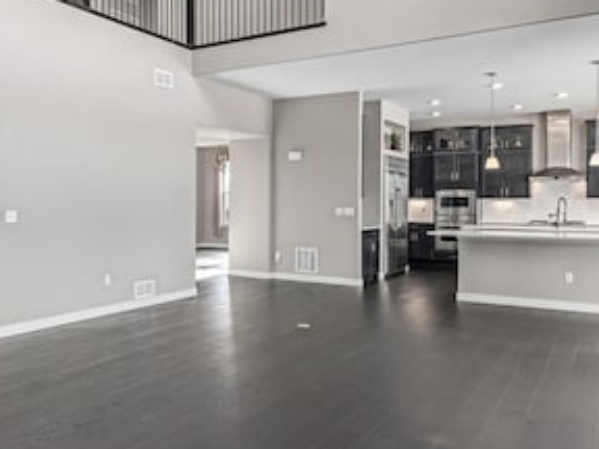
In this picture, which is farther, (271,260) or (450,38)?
(271,260)

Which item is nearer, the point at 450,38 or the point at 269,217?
the point at 450,38

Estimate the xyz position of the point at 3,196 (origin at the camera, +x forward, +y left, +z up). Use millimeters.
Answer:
(5135, 2805, 265)

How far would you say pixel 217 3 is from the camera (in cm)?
847

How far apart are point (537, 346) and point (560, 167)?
586cm

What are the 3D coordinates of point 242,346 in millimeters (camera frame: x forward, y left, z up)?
(5014, 526, -1076)

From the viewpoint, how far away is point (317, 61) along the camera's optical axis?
6.67m

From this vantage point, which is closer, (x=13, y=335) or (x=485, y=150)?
(x=13, y=335)

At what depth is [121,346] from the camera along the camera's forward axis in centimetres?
495

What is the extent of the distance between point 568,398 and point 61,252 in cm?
468

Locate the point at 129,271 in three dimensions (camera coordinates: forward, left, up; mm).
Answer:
(6576, 2025, -552)

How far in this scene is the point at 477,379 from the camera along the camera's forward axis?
419 cm

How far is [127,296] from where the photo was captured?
6562 mm

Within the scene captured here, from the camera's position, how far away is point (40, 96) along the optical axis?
5.45 metres

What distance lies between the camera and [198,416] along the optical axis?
335 cm

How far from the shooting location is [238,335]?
5.40 m

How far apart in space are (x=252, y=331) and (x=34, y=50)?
11.5ft

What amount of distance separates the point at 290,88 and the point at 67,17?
3.45m

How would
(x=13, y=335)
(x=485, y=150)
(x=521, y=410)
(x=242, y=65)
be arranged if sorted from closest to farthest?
(x=521, y=410) < (x=13, y=335) < (x=242, y=65) < (x=485, y=150)

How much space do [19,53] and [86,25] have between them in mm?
917

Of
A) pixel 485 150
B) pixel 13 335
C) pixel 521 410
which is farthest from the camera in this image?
pixel 485 150

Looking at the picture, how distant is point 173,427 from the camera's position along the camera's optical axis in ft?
10.4

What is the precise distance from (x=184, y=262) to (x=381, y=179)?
3625mm
